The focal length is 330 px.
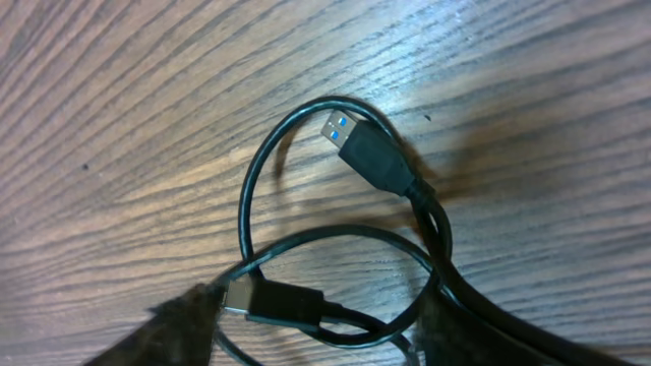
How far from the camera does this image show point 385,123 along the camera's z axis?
0.122 meters

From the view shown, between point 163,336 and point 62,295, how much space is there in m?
0.220

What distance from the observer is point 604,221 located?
107mm

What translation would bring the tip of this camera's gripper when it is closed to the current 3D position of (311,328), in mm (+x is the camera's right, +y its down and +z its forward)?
(-4, 18, 22)

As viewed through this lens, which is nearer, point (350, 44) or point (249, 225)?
point (350, 44)

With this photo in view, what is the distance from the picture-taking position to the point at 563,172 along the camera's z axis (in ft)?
0.354

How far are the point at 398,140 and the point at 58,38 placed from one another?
0.179 metres

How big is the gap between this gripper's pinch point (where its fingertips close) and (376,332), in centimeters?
4.6

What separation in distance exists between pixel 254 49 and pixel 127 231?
0.414ft

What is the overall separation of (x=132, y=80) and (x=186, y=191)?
0.193ft

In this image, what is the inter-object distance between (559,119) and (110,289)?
244 millimetres

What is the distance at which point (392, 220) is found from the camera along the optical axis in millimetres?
131

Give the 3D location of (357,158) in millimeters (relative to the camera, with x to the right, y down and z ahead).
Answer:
(12, -8, 116)

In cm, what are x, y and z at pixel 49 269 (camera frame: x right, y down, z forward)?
(-18.2, 5.9, 21.8)

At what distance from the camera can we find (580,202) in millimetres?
108

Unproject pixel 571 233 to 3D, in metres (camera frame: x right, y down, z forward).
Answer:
(0.085, 0.018, 0.111)

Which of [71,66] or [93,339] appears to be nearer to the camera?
[71,66]

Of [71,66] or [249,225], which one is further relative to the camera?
[71,66]

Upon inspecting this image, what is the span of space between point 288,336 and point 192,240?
0.224ft

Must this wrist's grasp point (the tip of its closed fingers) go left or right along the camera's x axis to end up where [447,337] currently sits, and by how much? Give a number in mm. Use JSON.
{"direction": "right", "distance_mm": 29}

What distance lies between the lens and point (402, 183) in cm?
10.9

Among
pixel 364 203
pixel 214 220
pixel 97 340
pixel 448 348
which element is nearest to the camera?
pixel 448 348

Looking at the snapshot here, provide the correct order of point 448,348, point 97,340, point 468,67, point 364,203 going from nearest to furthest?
point 448,348 → point 468,67 → point 364,203 → point 97,340

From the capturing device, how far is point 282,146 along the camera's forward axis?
140 millimetres

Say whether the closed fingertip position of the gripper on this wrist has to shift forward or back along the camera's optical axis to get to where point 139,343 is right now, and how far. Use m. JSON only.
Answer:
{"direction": "back", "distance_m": 0.035}

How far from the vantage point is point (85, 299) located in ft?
0.698

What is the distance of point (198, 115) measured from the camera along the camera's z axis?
0.150 meters
